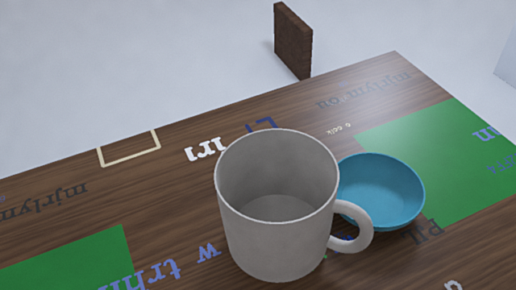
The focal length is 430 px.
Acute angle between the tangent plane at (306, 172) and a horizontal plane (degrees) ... 89
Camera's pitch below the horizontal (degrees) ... 46
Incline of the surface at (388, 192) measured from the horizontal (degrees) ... 0
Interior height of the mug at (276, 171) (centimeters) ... 8.4
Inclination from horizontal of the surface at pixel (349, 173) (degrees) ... 38
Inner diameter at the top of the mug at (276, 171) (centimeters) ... 9.0
